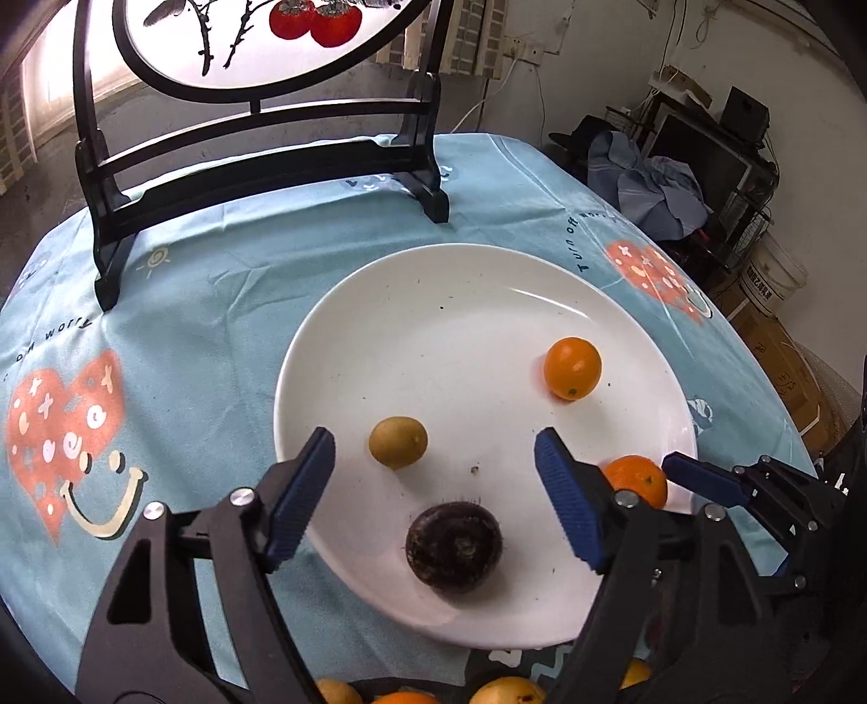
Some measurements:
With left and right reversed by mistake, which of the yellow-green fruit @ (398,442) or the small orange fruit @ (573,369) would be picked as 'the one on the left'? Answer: the small orange fruit
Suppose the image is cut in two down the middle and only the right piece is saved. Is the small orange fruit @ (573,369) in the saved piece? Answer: yes
